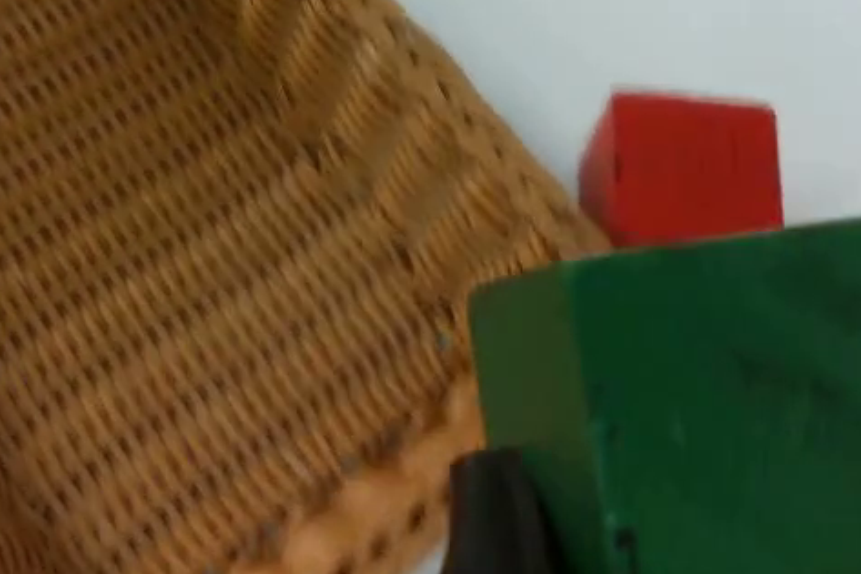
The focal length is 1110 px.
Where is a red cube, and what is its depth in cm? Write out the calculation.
Location: (679, 168)
Opposite edges: (579, 171), (777, 158)
Apparent size = sqrt((777 - 579)^2 + (171 - 158)^2) = 198 px
Actual size ≈ 6.1 cm
Distance from the camera = focal length * actual size / apparent size = 1110 * 6.1 / 198 = 34.2 cm
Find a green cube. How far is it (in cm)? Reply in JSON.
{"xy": [721, 410], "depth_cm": 8.6}
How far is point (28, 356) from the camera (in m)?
0.338
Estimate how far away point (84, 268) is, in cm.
35.1
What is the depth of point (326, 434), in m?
0.329
